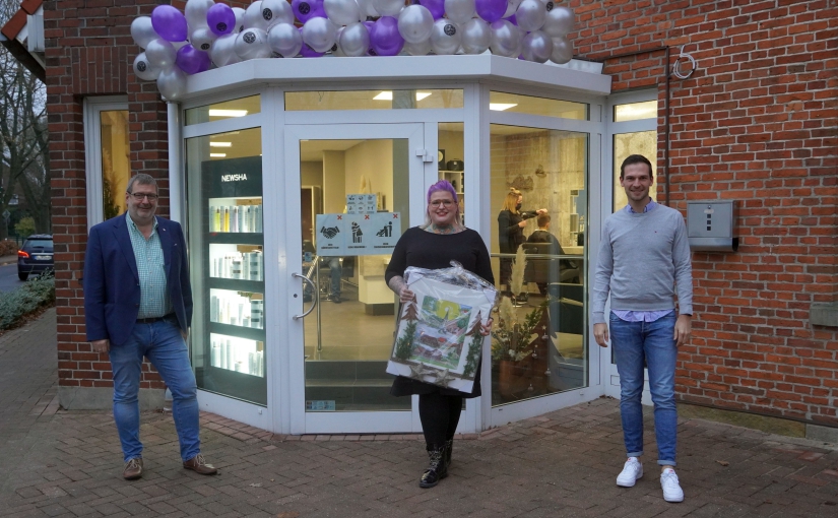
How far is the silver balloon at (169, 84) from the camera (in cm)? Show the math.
Edges: (173, 65), (173, 100)
Real size ≈ 26.9 cm
Size in pixels = 100 - 65 = 35 px
Focal length ≈ 790 px
Distance = focal length × real size / size in pixels = 790 × 26.9 / 35 = 607.2 cm
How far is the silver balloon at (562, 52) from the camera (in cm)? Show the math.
Edges: (561, 37), (561, 64)
Real size ≈ 20.7 cm
Size in pixels = 64 - 37 = 27 px
Distance = focal length × real size / size in pixels = 790 × 20.7 / 27 = 605.7 cm
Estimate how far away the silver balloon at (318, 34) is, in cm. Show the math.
Edges: (318, 16), (318, 52)
Real size ≈ 24.4 cm
Size in pixels = 52 - 16 = 36 px
Distance = focal length × real size / size in pixels = 790 × 24.4 / 36 = 535.4 cm
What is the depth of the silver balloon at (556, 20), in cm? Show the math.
Edges: (544, 21), (574, 21)
Real size ≈ 21.8 cm
Size in pixels = 574 - 544 = 30 px
Distance = focal length × real size / size in pixels = 790 × 21.8 / 30 = 574.1 cm
